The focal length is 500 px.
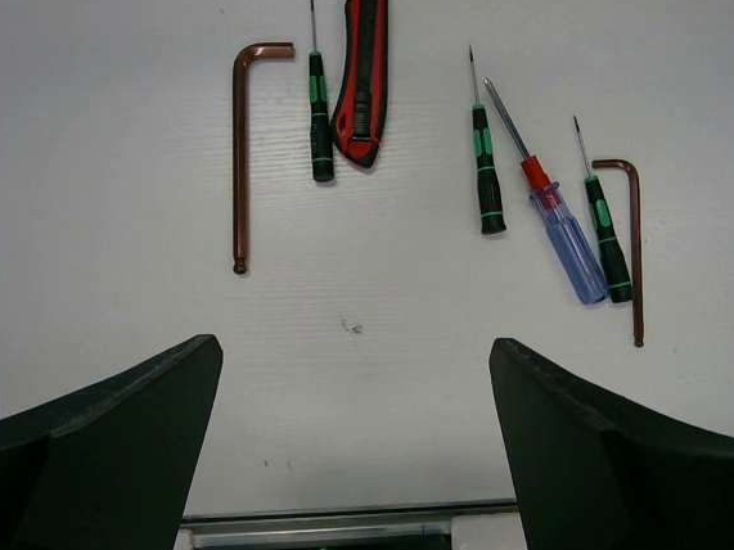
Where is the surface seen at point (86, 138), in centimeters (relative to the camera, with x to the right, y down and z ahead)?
(-21.8, -10.7, 39.3)

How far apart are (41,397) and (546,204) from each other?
415 millimetres

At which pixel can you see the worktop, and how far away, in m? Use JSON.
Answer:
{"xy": [354, 296], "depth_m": 0.386}

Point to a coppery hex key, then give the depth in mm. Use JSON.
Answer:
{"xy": [239, 153], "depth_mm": 386}

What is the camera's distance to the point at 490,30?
39.0 cm

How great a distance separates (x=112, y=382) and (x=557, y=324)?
1.125 feet

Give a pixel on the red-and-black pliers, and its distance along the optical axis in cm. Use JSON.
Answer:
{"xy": [363, 70], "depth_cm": 37.4}

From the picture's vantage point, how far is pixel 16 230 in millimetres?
392

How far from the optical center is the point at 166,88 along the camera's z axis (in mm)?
393

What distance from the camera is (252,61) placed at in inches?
15.41

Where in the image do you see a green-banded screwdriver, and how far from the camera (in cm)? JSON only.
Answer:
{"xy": [320, 127], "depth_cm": 37.7}

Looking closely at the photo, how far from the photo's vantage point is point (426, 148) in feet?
1.275

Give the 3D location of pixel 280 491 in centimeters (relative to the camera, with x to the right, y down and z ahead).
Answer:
(-6.6, 16.7, 38.2)

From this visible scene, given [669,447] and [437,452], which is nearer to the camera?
[669,447]

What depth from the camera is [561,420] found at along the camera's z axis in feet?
0.308

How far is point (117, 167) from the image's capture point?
392 mm

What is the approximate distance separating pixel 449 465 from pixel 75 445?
343 millimetres

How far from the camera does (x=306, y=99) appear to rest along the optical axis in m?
0.391

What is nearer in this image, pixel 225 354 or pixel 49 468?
pixel 49 468

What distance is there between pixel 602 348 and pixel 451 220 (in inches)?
5.99

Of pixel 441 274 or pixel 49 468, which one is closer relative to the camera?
pixel 49 468
